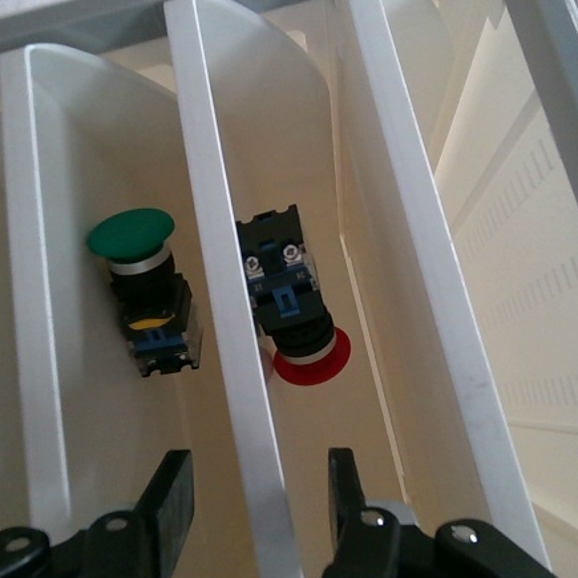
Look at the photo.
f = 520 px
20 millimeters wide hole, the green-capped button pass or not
No

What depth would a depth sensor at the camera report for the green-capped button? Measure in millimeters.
223 millimeters

